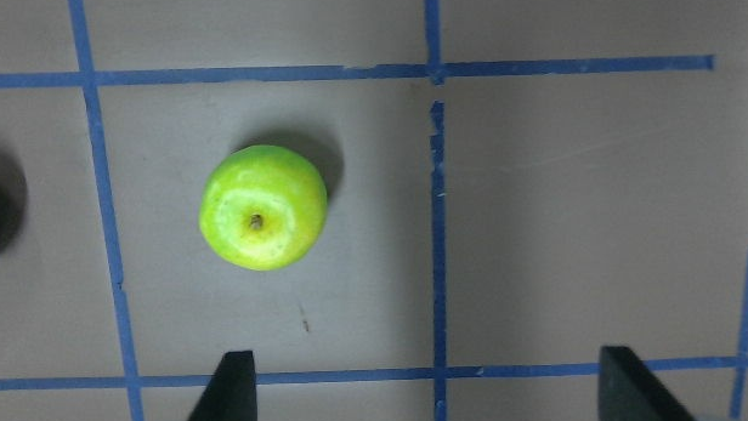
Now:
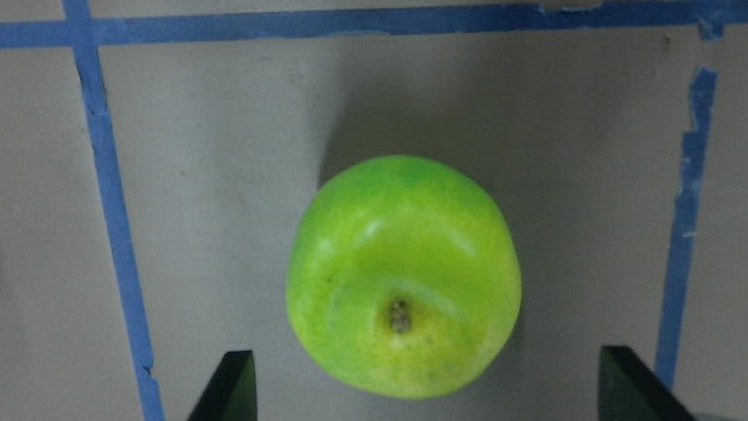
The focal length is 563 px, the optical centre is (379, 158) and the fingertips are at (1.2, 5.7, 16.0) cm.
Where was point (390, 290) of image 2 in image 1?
[249, 206]
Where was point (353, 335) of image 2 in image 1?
[231, 230]
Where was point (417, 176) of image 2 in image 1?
[267, 151]
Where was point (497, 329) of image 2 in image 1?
[309, 228]
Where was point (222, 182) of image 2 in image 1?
[168, 164]
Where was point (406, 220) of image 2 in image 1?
[256, 170]
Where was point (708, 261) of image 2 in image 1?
[458, 212]
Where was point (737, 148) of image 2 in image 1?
[463, 145]
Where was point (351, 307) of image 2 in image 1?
[229, 215]
